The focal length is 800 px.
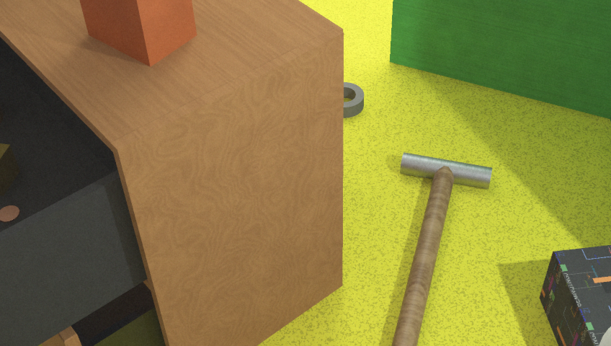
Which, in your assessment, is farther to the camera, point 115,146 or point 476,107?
point 476,107

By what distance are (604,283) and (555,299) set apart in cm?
5.6

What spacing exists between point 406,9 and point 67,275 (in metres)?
0.653

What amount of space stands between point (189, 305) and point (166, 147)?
18.7 cm

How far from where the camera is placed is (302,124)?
2.237 feet

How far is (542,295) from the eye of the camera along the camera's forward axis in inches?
33.70

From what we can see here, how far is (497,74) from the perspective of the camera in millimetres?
1102

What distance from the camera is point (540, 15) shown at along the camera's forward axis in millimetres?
1014

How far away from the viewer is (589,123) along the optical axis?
42.03 inches

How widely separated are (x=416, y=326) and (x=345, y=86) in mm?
405

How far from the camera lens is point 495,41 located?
106.9 cm

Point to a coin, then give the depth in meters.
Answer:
(9,213), 0.737 meters

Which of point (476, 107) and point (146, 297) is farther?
point (476, 107)

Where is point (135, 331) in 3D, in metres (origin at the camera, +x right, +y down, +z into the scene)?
(-0.152, 0.142, 0.714)

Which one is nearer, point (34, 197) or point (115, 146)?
point (115, 146)

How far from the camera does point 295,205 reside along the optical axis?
743mm

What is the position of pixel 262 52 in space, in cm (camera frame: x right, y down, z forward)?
(-3.4, -9.6, 63.7)

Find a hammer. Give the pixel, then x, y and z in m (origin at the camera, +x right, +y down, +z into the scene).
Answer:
(430,233), at (0.141, 0.069, 0.905)

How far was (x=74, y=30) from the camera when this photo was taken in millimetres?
666
